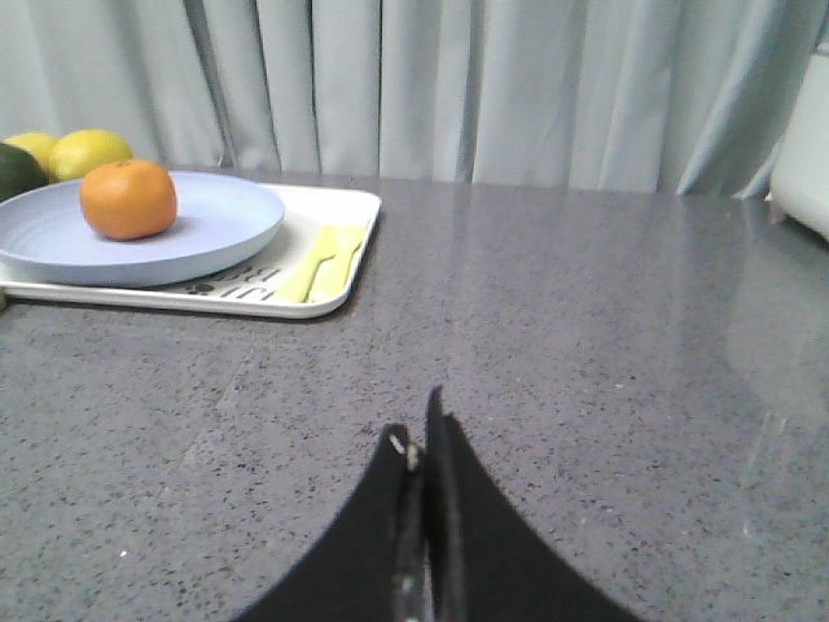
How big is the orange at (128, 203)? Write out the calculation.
Real size ~ 6.1 cm
Edges: (121, 162), (135, 237)
Apparent size = sqrt((135 - 121)**2 + (237 - 162)**2) = 76 px
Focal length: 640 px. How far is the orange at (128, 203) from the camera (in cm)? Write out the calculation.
Depth = focal length * real size / apparent size = 640 * 6.1 / 76 = 51.4 cm
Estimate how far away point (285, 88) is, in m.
0.74
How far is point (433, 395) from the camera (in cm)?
34.2
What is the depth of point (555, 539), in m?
0.27
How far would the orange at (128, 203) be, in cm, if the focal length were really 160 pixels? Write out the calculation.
Depth = focal length * real size / apparent size = 160 * 6.1 / 76 = 12.8 cm
